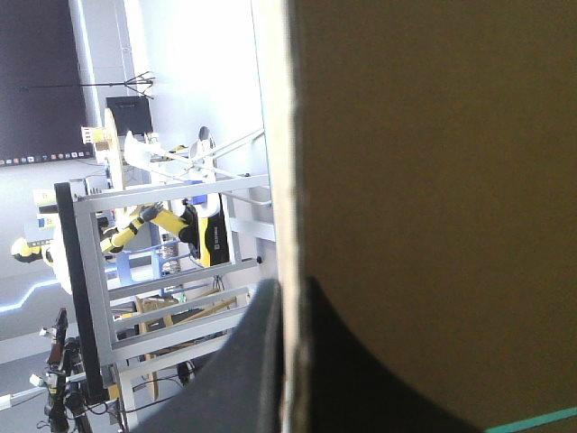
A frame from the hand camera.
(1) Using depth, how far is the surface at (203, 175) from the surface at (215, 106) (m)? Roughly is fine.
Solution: 0.9 m.
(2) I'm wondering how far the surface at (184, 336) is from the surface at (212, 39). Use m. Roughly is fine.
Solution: 1.9 m.
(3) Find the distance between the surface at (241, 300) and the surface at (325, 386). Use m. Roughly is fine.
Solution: 2.8 m.
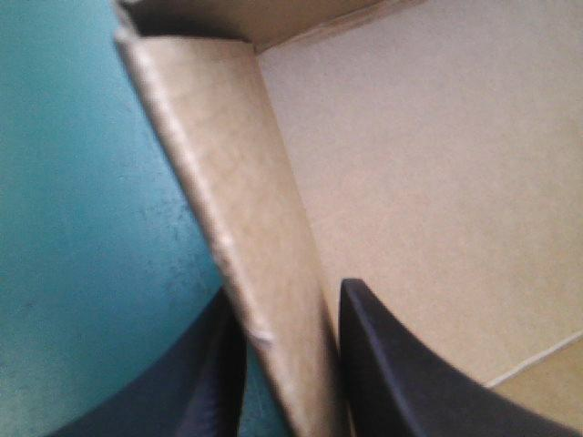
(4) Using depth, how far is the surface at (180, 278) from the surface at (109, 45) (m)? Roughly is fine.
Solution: 0.2 m.
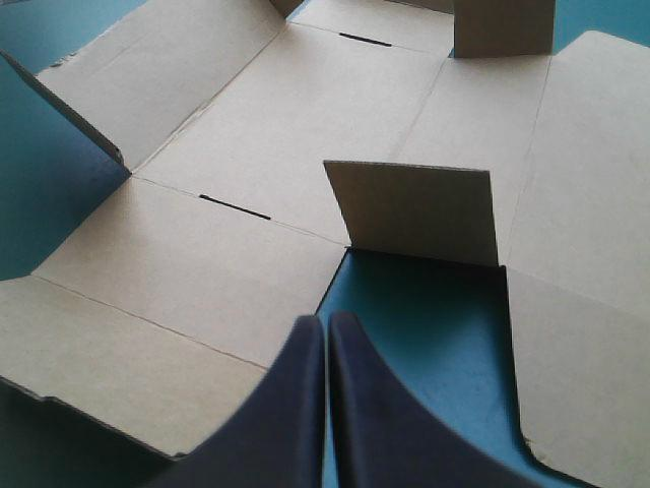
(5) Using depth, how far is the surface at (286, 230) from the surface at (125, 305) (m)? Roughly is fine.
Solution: 0.1 m.
